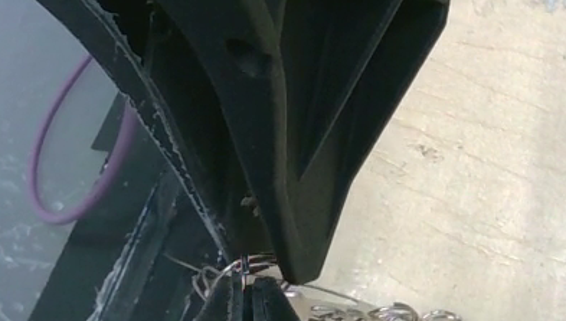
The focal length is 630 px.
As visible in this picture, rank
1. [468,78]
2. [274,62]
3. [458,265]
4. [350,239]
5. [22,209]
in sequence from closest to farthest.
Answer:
[274,62], [458,265], [350,239], [468,78], [22,209]

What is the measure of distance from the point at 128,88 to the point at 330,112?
45 mm

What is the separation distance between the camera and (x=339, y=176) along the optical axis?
0.161 m

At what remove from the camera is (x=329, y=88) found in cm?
13.9

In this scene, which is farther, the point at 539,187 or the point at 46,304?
the point at 46,304

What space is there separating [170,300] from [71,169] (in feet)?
0.437

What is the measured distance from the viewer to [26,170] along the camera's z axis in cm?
43.7

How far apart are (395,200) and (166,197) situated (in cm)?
13.9

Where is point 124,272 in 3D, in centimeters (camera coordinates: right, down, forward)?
(-9.3, 6.6, 36.4)

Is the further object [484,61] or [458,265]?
[484,61]

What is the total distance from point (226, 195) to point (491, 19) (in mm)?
271

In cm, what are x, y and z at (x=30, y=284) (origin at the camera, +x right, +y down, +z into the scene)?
(-15.7, 7.7, 38.3)

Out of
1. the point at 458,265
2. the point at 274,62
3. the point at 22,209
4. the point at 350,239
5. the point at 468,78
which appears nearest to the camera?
the point at 274,62

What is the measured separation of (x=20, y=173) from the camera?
43.7 centimetres

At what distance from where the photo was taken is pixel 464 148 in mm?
333

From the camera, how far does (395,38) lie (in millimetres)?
152

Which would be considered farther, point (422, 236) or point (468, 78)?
point (468, 78)

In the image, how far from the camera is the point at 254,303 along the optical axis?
117 millimetres

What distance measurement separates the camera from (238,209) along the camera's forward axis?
6.15 inches

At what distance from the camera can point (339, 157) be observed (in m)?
0.159

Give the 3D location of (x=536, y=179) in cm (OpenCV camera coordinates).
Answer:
(12.4, 0.9, 31.1)

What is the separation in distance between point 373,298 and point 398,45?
185 millimetres

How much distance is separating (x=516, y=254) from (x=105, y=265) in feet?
0.749
